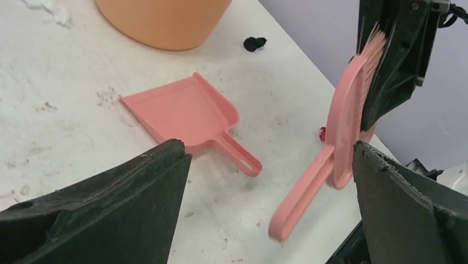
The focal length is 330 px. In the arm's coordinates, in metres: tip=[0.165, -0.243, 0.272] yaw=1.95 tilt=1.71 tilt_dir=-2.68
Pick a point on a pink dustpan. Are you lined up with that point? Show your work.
Pink dustpan: at (183, 111)
Going straight down, the gripper lands: below the picture
Error right in the picture ~ -0.002 m
Error up in the picture ~ 0.262 m
Picture right, in the arm's axes = (cos(yaw), sin(yaw)) = (cos(1.95), sin(1.95)) = (-0.370, 0.929)
Picture up, in the arm's axes = (-sin(yaw), cos(yaw)) = (-0.929, -0.370)
Move = error right * picture right + error up * picture up = -0.002 * (-0.370, 0.929) + 0.262 * (-0.929, -0.370) = (-0.243, -0.099) m
Target = tip + move = (0.165, -0.243) + (-0.243, -0.099) = (-0.078, -0.342) m
Length of the move = sqrt((-0.243)**2 + (-0.099)**2) = 0.262 m
Lined up (within 0.02 m)? 0.262 >= 0.02, so no
